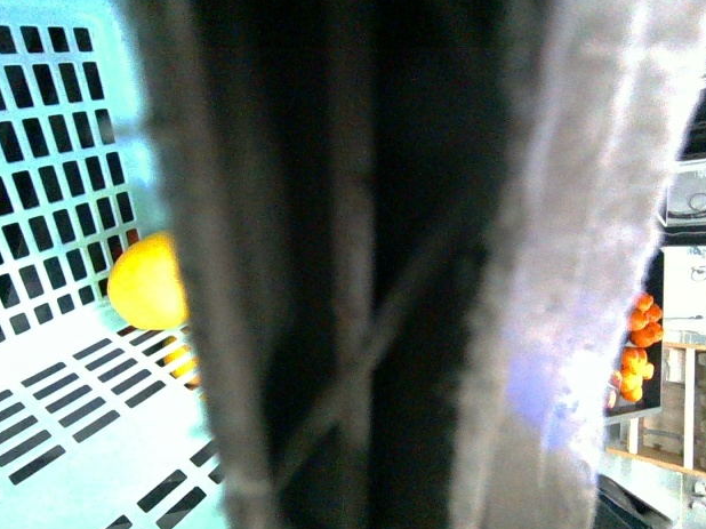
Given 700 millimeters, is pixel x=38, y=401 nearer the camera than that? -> Yes
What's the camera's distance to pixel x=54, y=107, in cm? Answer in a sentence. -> Pixel x=54, y=107 is at a depth of 27.6 centimeters.
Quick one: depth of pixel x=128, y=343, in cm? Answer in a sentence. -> Pixel x=128, y=343 lies at roughly 32.4 centimeters from the camera.
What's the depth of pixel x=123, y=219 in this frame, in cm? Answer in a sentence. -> The distance between the lens and pixel x=123, y=219 is 32.5 centimeters.
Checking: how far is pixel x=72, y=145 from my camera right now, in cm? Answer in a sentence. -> The z-distance from the camera to pixel x=72, y=145 is 29.1 centimeters.
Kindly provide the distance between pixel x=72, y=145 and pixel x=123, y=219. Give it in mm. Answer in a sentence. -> Pixel x=72, y=145 and pixel x=123, y=219 are 58 millimeters apart.
